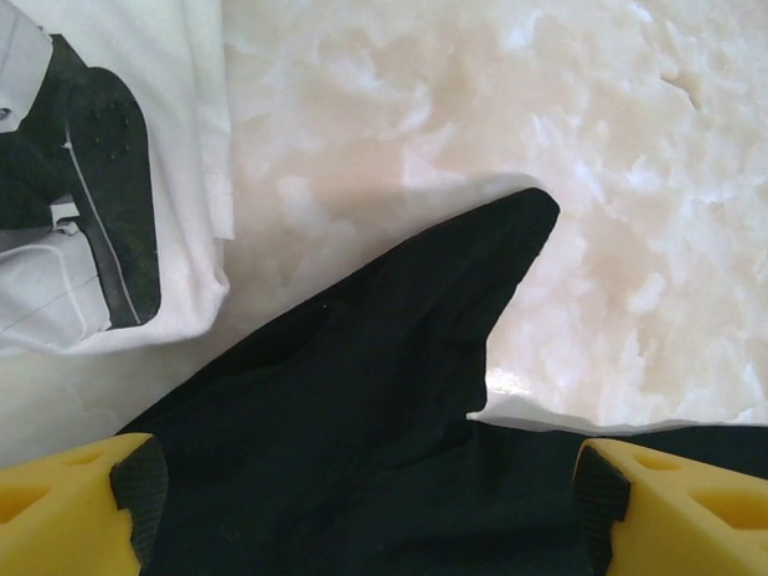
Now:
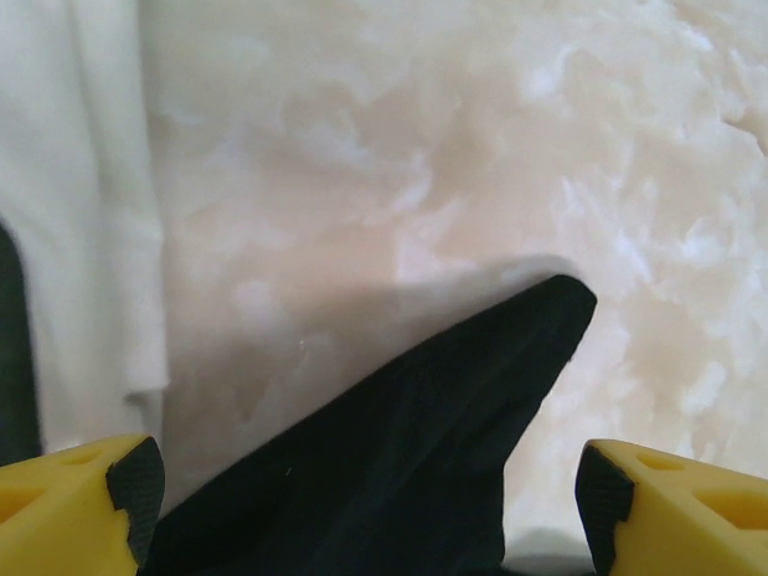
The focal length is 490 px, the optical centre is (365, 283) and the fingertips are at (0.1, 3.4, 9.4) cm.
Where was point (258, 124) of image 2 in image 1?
[300, 56]
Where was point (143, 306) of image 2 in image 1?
[218, 176]
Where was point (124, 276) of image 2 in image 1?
[206, 152]
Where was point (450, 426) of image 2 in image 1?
[444, 296]
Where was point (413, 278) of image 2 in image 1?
[416, 183]
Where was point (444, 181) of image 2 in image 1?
[440, 110]
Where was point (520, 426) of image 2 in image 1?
[499, 306]
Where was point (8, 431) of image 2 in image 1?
[136, 245]
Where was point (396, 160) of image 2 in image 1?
[403, 91]
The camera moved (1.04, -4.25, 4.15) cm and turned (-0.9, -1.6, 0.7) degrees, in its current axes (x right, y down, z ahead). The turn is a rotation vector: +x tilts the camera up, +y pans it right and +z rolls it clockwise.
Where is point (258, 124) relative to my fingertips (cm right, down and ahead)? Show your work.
Match in image 1: (300, 56)
Lens distortion: small
Corrected for the turn = (300, 56) rotated by (0.9, 1.6, -0.7) degrees = (311, 48)
Shift in y = 48 − 124 = -76 px
Pixels from centre = 48 − 283 = -235 px
Depth = (focal length × move down − pixels from centre × move ahead) ÷ shift = (490 × (-4.25) − (-235) × 4.15) ÷ (-76) = (-2082.5 − (-975.25)) ÷ (-76) = -1107.25 ÷ (-76) = 14.6 cm
Right of the camera = (x − centre x) × depth ÷ focal length = (258 − 365) × 14.6 ÷ 490 = -3.2 cm
Down from the camera = (y − centre y) × depth ÷ focal length = (124 − 283) × 14.6 ÷ 490 = -4.7 cm
From the fingertips = (right, down, depth) − fingertips = (-3.2, -4.7, 14.6) − (0.1, 3.4, 9.4) = (-3.3, -8.1, 5.2) cm
Between the fingers? no
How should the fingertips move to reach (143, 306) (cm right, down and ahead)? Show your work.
Match in image 1: (218, 176)
Lens distortion: small
Corrected for the turn = (218, 176) rotated by (0.9, 1.6, -0.7) degrees = (231, 171)
Shift in y = 171 − 306 = -135 px
Pixels from centre = 171 − 283 = -112 px
Depth = (focal length × move down − pixels from centre × move ahead) ÷ shift = (490 × (-4.25) − (-112) × 4.15) ÷ (-135) = (-2082.5 − (-464.8)) ÷ (-135) = -1617.7 ÷ (-135) = 12.0 cm
Right of the camera = (x − centre x) × depth ÷ focal length = (143 − 365) × 12.0 ÷ 490 = -5.4 cm
Down from the camera = (y − centre y) × depth ÷ focal length = (306 − 283) × 12.0 ÷ 490 = 0.6 cm
From the fingertips = (right, down, depth) − fingertips = (-5.4, 0.6, 12.0) − (0.1, 3.4, 9.4) = (-5.5, -2.8, 2.6) cm
Between the fingers? no
